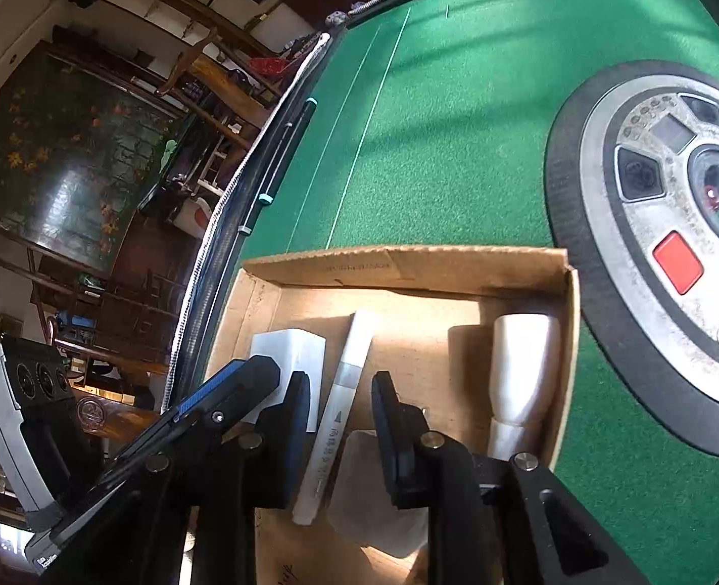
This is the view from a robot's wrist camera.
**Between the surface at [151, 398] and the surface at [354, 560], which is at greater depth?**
surface at [151, 398]

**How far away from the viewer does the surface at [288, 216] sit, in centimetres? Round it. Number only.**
27

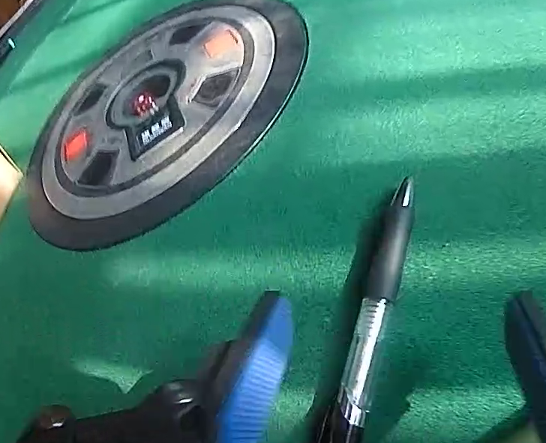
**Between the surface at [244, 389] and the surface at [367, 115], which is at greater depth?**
surface at [367, 115]

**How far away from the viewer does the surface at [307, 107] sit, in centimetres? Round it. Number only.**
23

